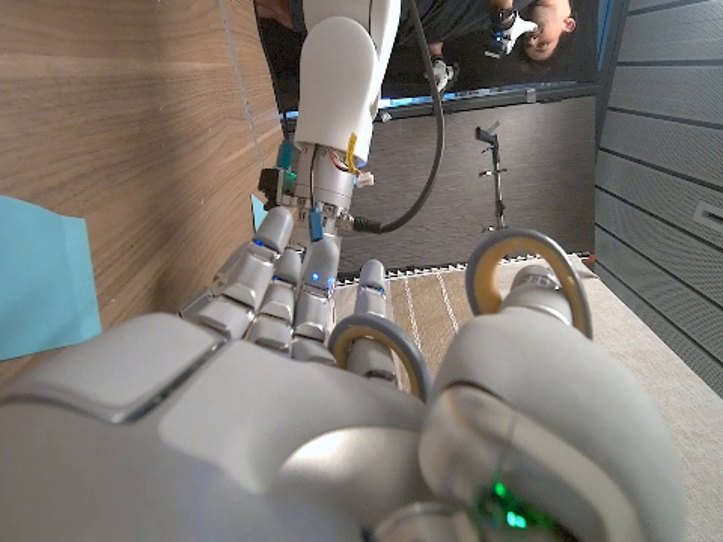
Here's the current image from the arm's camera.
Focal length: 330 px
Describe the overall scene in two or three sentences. A silver robotic hand fills the foreground, with its thumb and a finger through two grey and yellow rings. Another robotic hand on a white arm is close by, next to a wood-grain surface with blue paper on it. A person wearing white gloves appears upside down at the top, and grey panels line the right side.
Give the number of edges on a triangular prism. Nine
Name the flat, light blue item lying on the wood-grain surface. A piece of paper
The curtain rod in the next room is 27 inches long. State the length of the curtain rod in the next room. The curtain rod in the next room is 27 inches long.
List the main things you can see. I can see robotic hands, a white robot arm, two grey and yellow rings, a black cable, blue paper, a wood-grain surface, beige fabric, grey panels and a person in white gloves.
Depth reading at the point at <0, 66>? 20.2 cm
